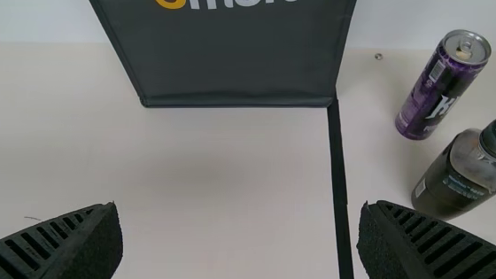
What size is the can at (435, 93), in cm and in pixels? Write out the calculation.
Physical size ≈ 15.7 cm
Edges: (406, 137), (476, 33)
Apparent size = √((476 − 406)² + (137 − 33)²) = 125 px
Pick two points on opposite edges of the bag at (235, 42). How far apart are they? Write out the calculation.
Physical size ≈ 28.7 cm
Edges: (111, 42), (344, 42)
Apparent size = 344 − 111 = 233 px
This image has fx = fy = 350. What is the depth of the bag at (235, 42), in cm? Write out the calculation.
Depth = focal length × physical size ÷ apparent size = 350 × 28.7 ÷ 233 = 43.1 cm
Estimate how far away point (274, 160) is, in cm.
49.7
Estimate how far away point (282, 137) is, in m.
0.513
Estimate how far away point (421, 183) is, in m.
0.442
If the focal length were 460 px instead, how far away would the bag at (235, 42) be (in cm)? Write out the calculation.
Depth = focal length × physical size ÷ apparent size = 460 × 28.7 ÷ 233 = 56.7 cm
